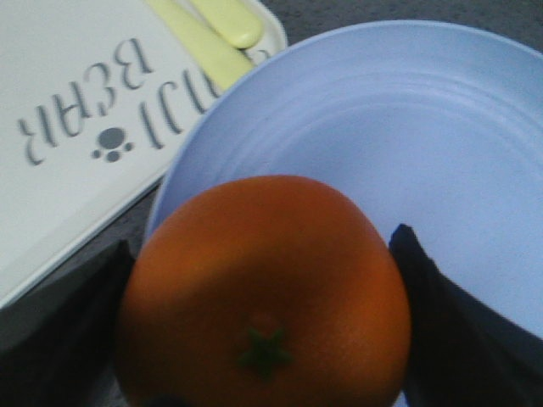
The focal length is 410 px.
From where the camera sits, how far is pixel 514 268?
0.193m

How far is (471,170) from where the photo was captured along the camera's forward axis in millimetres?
209

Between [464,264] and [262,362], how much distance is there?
0.486 feet

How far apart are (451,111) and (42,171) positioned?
21.2 cm

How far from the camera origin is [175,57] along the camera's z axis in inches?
9.19

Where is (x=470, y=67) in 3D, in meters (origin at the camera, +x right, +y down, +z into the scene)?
(0.098, -0.058, 0.206)

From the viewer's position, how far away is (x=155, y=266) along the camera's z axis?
0.299 feet

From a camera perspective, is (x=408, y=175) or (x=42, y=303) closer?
(x=42, y=303)

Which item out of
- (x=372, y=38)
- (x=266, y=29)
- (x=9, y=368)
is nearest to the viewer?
(x=9, y=368)

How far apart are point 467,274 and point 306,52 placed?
5.05 inches

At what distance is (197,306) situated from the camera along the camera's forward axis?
0.271 feet

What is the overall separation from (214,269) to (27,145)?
0.182m

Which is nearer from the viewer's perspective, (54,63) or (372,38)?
(372,38)

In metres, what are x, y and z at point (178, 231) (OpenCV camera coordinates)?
(-0.021, 0.011, 0.094)

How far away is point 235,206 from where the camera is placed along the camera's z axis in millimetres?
95

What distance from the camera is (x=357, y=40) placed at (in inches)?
7.99

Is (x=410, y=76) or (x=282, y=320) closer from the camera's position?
(x=282, y=320)

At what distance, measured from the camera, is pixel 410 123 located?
218 mm

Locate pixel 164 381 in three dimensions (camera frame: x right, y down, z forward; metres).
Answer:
(-0.021, 0.038, 0.081)

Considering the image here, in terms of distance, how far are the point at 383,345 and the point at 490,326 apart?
2.0 centimetres

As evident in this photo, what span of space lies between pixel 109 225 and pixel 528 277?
0.200 metres

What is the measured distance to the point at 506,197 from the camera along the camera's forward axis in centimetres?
20.3

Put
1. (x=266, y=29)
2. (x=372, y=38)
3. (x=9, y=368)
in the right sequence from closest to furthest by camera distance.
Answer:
(x=9, y=368)
(x=372, y=38)
(x=266, y=29)
